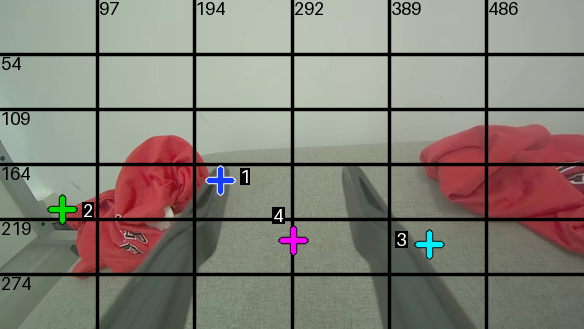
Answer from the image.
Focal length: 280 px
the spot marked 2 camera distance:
88.4 centimetres
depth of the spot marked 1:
9.6 centimetres
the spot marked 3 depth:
28.4 centimetres
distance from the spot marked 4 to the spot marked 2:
95.6 centimetres
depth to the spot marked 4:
31.1 centimetres
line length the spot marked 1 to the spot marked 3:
26.0 centimetres
